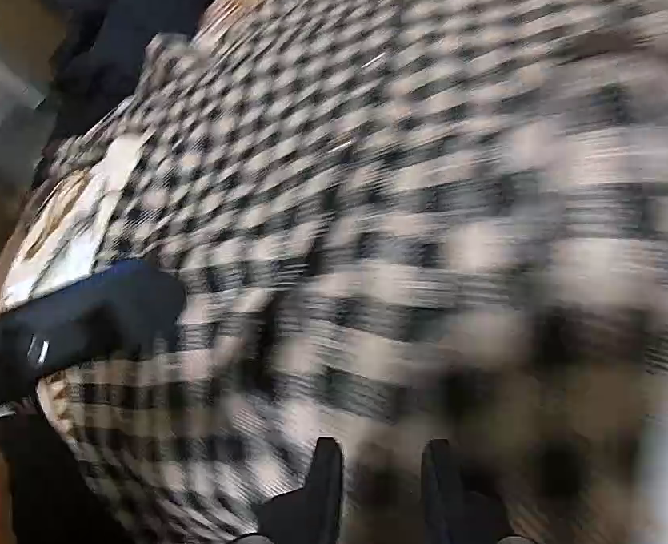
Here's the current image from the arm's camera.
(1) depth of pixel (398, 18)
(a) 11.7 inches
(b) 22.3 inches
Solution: a
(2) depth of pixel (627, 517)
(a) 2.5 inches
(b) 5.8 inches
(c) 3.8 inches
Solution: c
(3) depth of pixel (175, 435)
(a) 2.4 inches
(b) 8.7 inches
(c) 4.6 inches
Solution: b
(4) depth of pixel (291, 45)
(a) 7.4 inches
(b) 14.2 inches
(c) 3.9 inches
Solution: b
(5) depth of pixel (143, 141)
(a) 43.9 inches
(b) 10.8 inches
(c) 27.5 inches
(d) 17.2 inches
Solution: d
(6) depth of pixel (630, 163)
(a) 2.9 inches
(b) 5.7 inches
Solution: b
